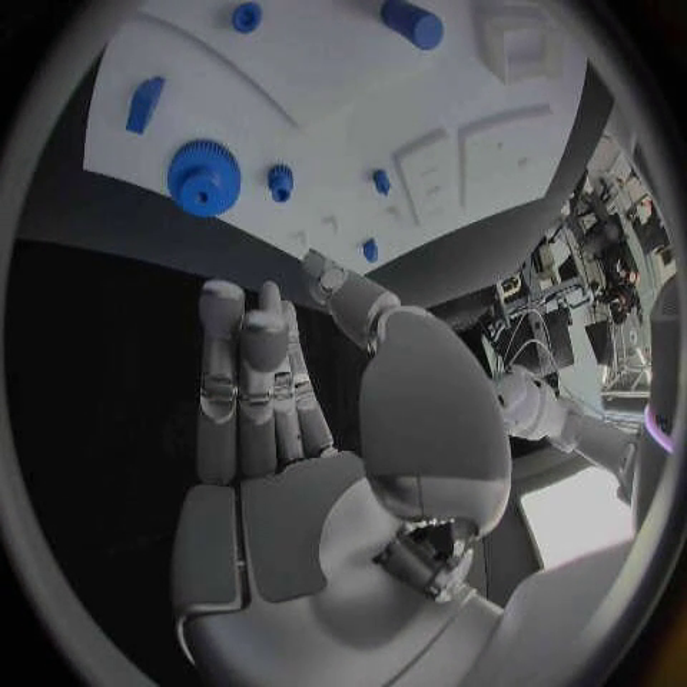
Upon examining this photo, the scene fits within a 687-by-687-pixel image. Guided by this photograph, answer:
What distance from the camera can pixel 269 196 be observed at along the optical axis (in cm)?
15.9

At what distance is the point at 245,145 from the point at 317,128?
55 millimetres

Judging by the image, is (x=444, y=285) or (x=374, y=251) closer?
(x=374, y=251)

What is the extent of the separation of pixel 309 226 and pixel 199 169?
0.430 feet

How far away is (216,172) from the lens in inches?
4.21

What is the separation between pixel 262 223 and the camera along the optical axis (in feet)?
0.616

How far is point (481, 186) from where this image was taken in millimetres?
167

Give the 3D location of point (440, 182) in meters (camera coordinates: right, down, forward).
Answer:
(0.110, -0.137, 0.162)

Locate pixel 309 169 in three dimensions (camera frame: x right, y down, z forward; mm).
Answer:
(-24, -122, 143)

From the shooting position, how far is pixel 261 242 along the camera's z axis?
0.221m

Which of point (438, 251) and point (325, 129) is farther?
point (438, 251)

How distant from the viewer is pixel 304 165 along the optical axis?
0.452 ft

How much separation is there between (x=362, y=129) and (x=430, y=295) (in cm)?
52.2

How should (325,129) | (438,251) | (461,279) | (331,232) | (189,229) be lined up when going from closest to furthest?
(325,129), (189,229), (331,232), (438,251), (461,279)

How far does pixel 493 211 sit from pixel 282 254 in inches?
12.64

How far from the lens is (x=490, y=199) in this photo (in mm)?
187

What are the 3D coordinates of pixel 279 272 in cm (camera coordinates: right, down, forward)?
(-9.3, -9.1, 29.8)

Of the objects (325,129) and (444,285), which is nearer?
(325,129)

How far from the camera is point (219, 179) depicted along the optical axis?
11.1 centimetres

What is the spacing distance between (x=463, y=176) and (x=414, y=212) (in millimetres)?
70

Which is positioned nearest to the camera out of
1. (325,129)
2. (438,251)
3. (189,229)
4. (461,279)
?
(325,129)

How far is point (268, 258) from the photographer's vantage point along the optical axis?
0.843ft

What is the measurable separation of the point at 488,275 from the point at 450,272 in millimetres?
194
